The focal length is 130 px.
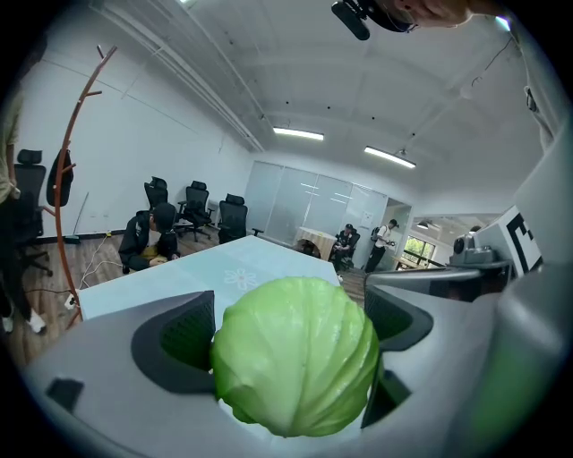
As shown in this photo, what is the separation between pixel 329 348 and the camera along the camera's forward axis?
0.225 ft

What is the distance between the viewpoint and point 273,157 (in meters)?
4.002

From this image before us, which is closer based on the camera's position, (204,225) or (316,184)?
(204,225)

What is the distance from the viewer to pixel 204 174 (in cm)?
266.6

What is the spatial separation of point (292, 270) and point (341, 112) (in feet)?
11.699

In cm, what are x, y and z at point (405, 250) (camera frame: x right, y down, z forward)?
(371.0, 74.3, 338.1)

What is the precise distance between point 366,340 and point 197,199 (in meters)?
3.085

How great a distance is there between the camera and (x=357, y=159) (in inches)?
138.87

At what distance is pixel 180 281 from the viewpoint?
0.396 meters

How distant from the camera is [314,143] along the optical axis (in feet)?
12.248

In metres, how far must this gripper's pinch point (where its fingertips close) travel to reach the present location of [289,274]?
0.654

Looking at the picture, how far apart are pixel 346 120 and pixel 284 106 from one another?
1.570 metres

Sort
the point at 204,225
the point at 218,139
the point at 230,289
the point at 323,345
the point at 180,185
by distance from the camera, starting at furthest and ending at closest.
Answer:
1. the point at 204,225
2. the point at 218,139
3. the point at 180,185
4. the point at 230,289
5. the point at 323,345

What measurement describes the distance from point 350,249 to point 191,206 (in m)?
3.840

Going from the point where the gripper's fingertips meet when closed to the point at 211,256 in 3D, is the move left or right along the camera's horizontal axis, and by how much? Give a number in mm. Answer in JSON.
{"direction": "left", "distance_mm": 401}

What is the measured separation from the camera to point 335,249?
3.147 metres

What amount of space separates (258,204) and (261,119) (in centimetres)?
239.7

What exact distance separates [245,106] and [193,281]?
395.0 cm

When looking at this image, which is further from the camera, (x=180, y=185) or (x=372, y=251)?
(x=372, y=251)

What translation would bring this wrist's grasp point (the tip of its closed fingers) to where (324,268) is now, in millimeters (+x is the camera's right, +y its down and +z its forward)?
(274, 261, 839)

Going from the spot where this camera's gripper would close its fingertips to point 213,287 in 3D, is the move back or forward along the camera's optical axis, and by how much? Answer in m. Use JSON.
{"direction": "forward", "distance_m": 0.333}

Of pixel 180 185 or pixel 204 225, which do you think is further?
pixel 204 225

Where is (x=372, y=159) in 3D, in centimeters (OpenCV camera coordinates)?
(262.3, -202.9, 343.4)

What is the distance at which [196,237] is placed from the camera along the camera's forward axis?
227.1 centimetres

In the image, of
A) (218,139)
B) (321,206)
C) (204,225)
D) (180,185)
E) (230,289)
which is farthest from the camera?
(321,206)

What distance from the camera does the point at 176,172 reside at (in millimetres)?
2009

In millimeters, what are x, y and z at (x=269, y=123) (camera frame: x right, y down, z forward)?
(-389, -2435, 2730)
